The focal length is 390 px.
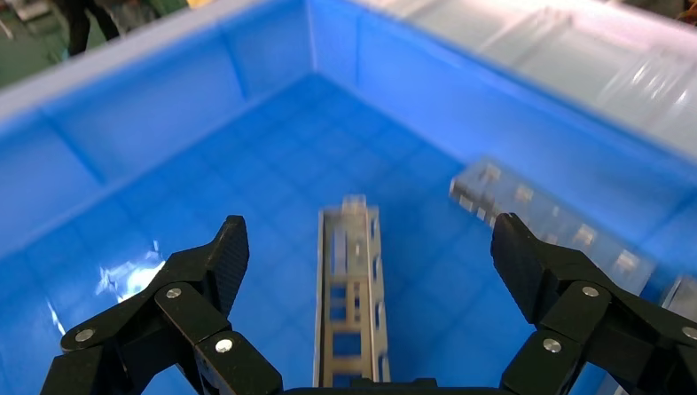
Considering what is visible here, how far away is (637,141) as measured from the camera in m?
0.190

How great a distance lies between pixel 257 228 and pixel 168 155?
101 mm

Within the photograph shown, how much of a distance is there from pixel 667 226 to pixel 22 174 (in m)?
0.366

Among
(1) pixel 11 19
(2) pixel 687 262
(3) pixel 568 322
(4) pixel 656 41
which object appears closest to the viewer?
(3) pixel 568 322

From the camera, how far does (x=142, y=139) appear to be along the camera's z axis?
0.274 m

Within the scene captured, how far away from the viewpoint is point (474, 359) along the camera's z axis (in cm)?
19.5

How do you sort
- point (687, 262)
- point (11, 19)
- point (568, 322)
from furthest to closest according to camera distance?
1. point (11, 19)
2. point (687, 262)
3. point (568, 322)

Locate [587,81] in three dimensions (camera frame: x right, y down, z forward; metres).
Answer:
(0.210, -0.102, 0.341)

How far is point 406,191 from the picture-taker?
26.1 centimetres

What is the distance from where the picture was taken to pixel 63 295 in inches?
8.93

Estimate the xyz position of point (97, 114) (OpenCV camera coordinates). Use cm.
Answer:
(-16.0, -5.3, 24.5)

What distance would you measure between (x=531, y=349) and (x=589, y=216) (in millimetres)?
175

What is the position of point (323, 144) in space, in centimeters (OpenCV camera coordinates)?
(-1.9, -4.0, 29.2)

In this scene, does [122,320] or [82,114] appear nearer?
[122,320]

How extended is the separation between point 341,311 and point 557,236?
0.424 ft

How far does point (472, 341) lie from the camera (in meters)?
0.200

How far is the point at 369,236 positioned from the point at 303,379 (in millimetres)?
80

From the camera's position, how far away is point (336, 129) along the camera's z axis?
11.85 inches

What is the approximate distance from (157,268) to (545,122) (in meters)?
0.244

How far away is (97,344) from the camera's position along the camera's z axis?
0.089m

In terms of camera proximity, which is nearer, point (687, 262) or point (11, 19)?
point (687, 262)

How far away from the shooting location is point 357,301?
21.0cm
